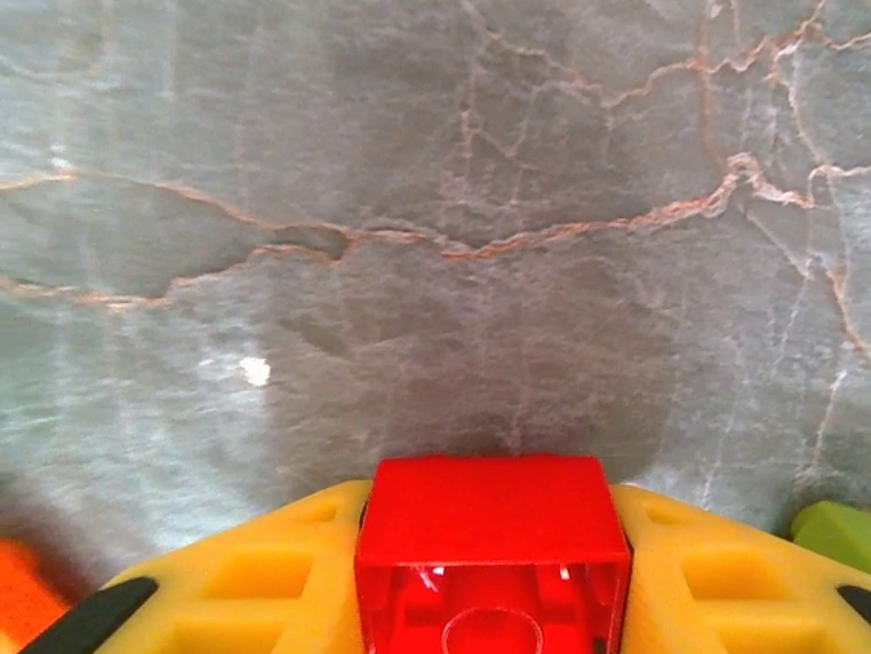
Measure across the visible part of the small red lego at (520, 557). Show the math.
True size ≈ 3.1 cm
Opposite edges: (356, 557), (630, 557)
Apparent size = 630 − 356 = 274 px
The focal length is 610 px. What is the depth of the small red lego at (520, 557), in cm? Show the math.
Depth = focal length × true size / apparent size = 610 × 3.1 / 274 = 6.9 cm
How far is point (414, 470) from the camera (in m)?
0.083
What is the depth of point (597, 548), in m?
0.070
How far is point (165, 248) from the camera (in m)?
0.081
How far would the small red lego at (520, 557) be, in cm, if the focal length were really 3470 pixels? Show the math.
Depth = focal length × true size / apparent size = 3470 × 3.1 / 274 = 39.3 cm
